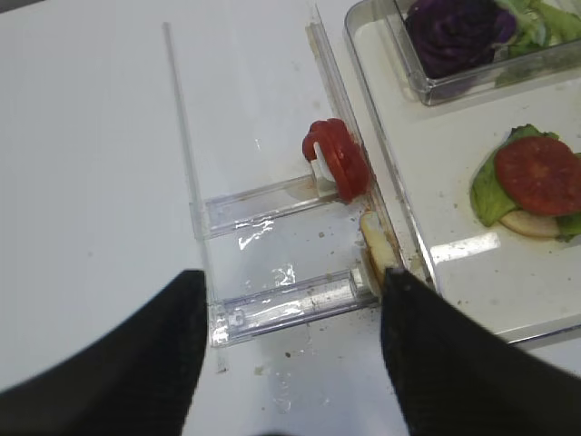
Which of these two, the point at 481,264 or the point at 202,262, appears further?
the point at 202,262

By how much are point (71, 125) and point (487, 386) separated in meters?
0.532

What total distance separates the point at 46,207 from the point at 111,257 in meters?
0.097

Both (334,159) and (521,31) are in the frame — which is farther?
(521,31)

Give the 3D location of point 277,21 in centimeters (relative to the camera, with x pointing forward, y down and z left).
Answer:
(52.2, -20.4, 1.7)

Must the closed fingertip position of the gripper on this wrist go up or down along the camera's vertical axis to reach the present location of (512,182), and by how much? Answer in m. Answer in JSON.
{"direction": "up", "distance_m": 0.040}

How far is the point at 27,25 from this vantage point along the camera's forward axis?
573 mm

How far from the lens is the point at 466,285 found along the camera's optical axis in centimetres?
38.6

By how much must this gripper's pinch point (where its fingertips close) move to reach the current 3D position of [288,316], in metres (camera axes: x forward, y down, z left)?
(0.276, 0.079, 0.004)

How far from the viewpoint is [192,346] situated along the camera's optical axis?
0.104 metres

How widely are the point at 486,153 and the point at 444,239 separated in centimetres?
9.6

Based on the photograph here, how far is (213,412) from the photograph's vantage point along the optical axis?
14.80 inches

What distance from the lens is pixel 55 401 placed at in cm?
6.1

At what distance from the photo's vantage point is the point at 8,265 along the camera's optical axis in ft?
1.477

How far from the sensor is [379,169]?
1.436ft

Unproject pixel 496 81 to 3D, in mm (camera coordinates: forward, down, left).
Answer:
(449, -115, -205)

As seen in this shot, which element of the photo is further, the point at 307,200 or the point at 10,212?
the point at 10,212

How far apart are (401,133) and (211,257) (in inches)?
8.84

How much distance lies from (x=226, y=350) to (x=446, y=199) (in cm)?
24.2

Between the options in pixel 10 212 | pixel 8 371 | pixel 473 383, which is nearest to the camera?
pixel 473 383

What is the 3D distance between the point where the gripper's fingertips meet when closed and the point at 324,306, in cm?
28.5

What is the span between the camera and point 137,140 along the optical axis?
0.487 m

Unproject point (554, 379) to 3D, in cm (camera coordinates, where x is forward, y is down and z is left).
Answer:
(6.6, 2.7, -3.9)

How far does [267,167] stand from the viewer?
0.454 metres

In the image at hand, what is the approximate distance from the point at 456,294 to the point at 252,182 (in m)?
0.216

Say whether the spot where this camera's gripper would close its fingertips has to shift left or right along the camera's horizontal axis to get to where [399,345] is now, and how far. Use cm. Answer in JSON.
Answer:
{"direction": "right", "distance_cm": 2.4}

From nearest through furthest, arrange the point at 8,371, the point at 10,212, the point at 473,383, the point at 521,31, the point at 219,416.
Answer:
the point at 473,383
the point at 219,416
the point at 8,371
the point at 521,31
the point at 10,212
